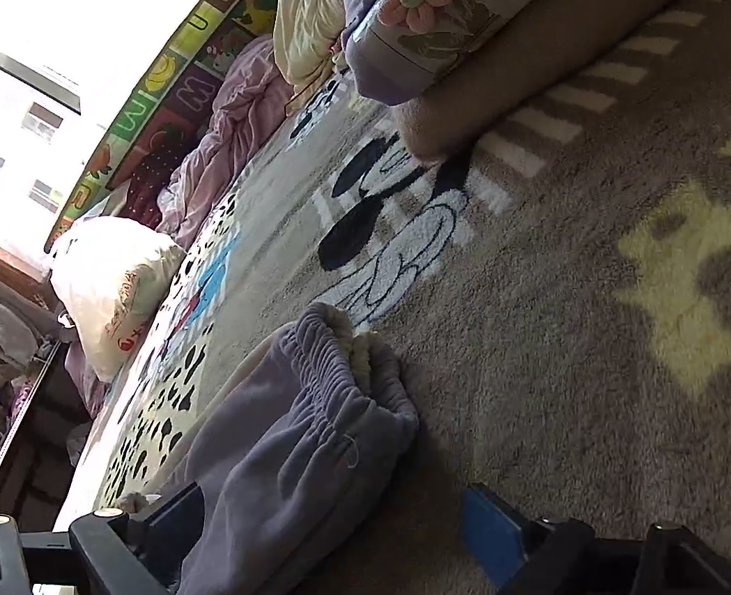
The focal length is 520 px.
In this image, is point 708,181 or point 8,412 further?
point 8,412

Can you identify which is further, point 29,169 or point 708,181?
point 29,169

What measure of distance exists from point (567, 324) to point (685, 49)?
0.487ft

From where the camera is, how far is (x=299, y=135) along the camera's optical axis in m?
0.852

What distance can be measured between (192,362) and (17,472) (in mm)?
1959

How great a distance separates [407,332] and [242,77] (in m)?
1.200

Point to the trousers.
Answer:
(297,442)

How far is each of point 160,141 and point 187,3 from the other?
49.6 cm

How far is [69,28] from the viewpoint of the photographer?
1417mm

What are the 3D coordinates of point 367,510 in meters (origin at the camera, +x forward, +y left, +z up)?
(0.155, -0.001, -0.067)

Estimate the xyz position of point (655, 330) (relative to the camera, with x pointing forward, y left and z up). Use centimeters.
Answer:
(13.2, -8.3, -0.7)

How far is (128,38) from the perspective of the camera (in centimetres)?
148.6

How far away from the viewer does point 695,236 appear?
5.37 inches

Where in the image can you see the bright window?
(12, 38)

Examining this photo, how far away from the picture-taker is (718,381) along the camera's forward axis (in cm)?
10.7

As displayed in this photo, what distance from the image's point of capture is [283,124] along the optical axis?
1.095 metres

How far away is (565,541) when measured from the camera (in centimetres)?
7.8

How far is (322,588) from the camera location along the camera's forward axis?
16.0cm

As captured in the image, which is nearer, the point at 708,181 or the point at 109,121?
the point at 708,181
